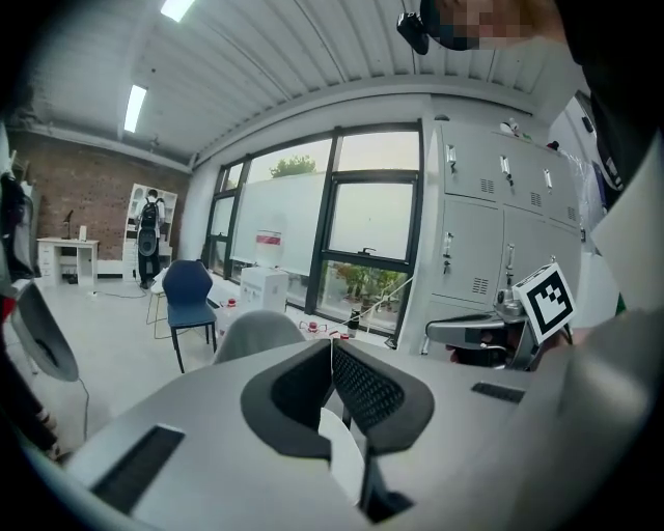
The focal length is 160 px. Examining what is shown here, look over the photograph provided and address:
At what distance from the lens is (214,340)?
42.53 inches

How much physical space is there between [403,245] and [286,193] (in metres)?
1.56

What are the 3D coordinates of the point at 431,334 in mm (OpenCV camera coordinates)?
(149, 108, 199)

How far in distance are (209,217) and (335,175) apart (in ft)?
9.12

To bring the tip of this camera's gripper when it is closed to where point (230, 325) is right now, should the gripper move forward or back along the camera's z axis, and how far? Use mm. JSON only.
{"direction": "forward", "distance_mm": 400}

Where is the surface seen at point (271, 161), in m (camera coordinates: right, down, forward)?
(-0.944, -1.599, 2.144)

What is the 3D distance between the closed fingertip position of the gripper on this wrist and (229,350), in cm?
58.6

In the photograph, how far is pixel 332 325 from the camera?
4.991 feet

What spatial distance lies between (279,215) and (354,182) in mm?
871

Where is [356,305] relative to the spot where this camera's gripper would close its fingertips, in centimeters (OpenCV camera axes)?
(25.7, 40.2, 149.4)

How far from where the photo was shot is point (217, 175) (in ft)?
8.60

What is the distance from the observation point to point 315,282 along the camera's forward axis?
5.505 ft

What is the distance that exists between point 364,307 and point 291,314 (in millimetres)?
782

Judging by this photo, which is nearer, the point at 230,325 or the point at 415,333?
the point at 230,325

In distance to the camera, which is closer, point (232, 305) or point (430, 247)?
point (430, 247)

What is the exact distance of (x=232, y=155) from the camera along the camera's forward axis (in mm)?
2275

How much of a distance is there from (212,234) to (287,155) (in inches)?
84.22

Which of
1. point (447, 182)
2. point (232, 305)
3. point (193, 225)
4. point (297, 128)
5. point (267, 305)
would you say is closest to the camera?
point (447, 182)

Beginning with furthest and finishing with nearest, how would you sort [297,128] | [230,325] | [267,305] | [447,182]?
[297,128], [267,305], [447,182], [230,325]

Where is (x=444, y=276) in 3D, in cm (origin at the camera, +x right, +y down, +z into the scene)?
(49.5, 6.2, 59.8)

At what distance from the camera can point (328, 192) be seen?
158.7cm

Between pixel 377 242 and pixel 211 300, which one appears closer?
pixel 377 242

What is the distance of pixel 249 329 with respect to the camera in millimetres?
546

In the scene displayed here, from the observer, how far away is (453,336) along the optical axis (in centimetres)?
16.6

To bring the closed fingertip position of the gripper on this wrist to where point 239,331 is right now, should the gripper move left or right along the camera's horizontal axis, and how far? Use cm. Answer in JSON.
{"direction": "left", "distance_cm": 35.5}

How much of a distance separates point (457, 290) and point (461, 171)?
557mm

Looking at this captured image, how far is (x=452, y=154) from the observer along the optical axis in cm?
56.1
